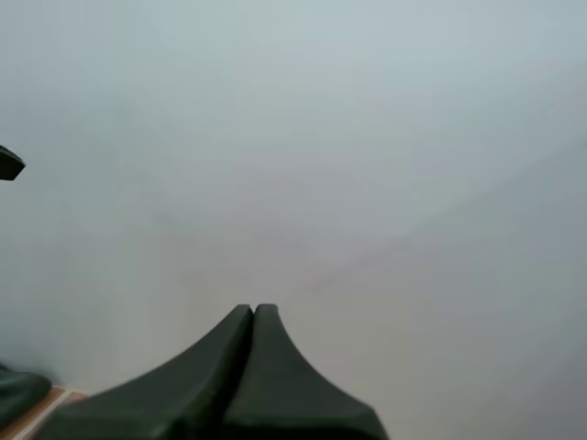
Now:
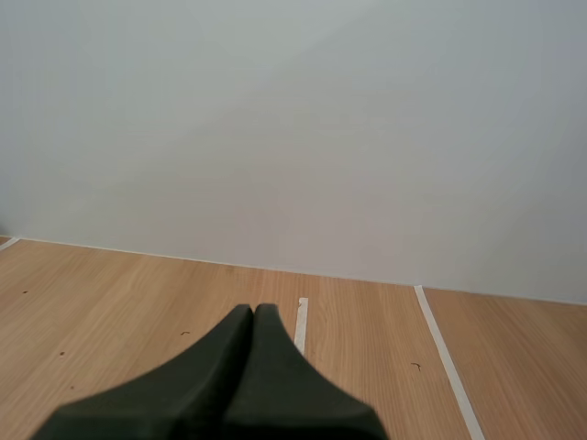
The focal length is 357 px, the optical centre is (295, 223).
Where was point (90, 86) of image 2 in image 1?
[136, 296]
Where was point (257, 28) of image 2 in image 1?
[277, 267]
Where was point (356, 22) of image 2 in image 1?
[360, 268]
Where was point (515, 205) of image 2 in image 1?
[513, 417]
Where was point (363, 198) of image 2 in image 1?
[369, 400]
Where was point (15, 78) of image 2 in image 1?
[77, 286]
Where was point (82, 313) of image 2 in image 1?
out of view
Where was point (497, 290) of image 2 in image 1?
out of view
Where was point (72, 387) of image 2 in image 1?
out of view
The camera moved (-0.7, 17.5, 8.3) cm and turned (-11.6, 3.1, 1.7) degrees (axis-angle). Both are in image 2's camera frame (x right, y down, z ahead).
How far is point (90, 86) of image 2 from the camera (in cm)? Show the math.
In image 1: (136, 296)
Lens distortion: small
With the camera's turn undone = (136, 296) rotated by (11.6, -3.1, -1.7) degrees = (117, 229)
Disparity in y = 229 − 86 = 143 px
Pixels from centre = 229 − 223 = 6 px
Depth = (focal length × move down − pixels from centre × move ahead) / disparity = (357 × 17.5 − 6 × 8.3) / 143 = (6247.5 − 49.8) / 143 = 6197.7 / 143 = 43.3 cm
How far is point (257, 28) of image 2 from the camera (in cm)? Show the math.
In image 1: (277, 267)
Lens distortion: small
With the camera's turn undone = (277, 267) rotated by (11.6, -3.1, -1.7) degrees = (258, 195)
Disparity in y = 195 − 28 = 167 px
Pixels from centre = 195 − 223 = -28 px
Depth = (focal length × move down − pixels from centre × move ahead) / disparity = (357 × 17.5 − (-28) × 8.3) / 167 = (6247.5 − (-232.4)) / 167 = 6479.9 / 167 = 38.8 cm
